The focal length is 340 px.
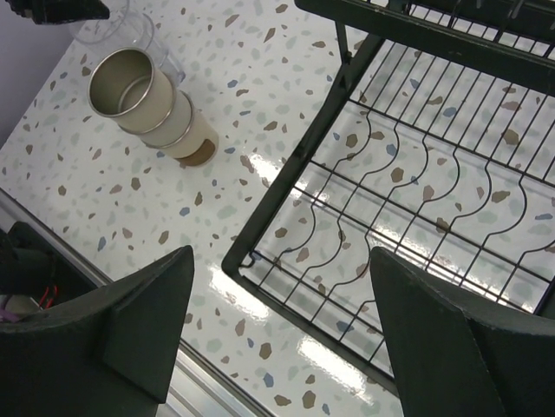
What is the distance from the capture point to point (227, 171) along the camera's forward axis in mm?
463

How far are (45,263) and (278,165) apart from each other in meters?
0.35

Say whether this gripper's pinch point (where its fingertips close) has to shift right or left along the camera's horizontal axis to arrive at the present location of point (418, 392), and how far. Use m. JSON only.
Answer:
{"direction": "right", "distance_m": 0.040}

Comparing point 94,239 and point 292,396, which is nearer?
point 292,396

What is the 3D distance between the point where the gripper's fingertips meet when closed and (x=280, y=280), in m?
0.27

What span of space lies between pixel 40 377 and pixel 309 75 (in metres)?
0.47

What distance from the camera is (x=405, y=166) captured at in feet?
1.32

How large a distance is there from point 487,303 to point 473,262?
315 mm

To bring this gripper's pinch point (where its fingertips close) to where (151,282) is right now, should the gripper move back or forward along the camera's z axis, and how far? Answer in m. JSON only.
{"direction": "back", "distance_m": 0.047}

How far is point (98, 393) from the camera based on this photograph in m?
0.07

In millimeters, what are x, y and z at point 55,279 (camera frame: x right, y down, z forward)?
(-330, 94, 485)

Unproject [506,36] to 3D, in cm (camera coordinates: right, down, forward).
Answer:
(26.1, -20.9, 39.6)

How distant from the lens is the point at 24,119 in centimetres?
58.7

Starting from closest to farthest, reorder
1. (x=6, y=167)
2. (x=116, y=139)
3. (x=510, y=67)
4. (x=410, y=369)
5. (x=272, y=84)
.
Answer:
(x=410, y=369) → (x=510, y=67) → (x=272, y=84) → (x=116, y=139) → (x=6, y=167)

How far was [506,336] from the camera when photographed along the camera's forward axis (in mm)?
58

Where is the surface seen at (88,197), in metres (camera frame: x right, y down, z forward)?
(-0.298, -0.025, 0.514)

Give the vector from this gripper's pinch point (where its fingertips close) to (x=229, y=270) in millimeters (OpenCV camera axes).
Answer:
(-57, 43, 216)

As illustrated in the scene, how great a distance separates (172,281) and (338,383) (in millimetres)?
313

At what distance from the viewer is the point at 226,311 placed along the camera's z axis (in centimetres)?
42.0

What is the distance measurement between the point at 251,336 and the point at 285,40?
1.324ft

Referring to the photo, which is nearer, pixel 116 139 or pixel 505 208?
pixel 505 208

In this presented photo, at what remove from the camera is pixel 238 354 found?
1.329ft

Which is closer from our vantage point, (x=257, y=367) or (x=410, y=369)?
(x=410, y=369)

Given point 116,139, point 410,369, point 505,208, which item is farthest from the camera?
point 116,139

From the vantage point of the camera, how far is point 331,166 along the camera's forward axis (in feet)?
1.40

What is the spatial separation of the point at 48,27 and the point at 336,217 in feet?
1.98

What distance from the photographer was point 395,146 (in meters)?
0.41
